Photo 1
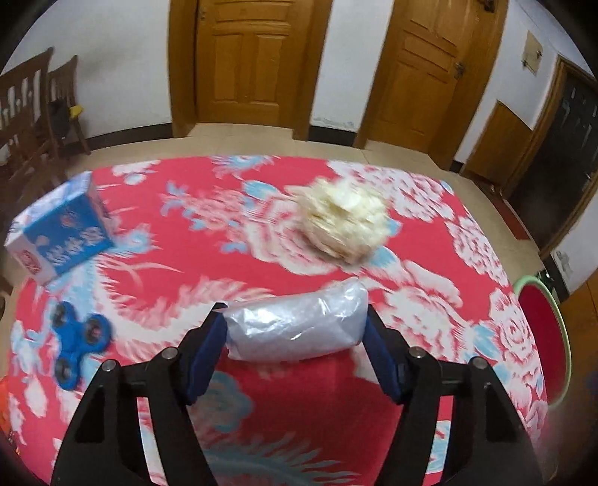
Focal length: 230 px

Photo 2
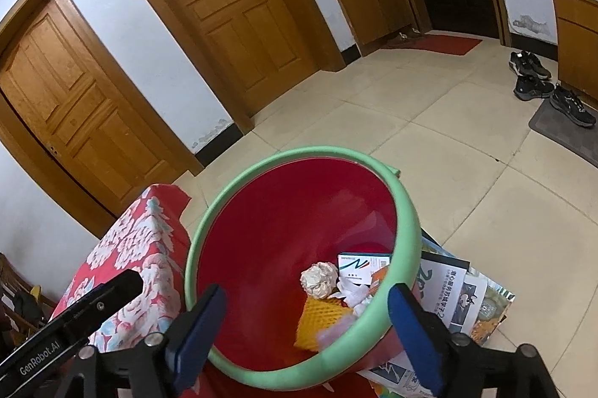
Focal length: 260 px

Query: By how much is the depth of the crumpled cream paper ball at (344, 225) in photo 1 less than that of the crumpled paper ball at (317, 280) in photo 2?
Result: 24 centimetres
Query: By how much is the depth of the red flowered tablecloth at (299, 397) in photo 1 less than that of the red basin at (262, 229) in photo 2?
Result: 23 centimetres
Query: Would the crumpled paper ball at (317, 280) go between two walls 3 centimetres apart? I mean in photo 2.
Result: No
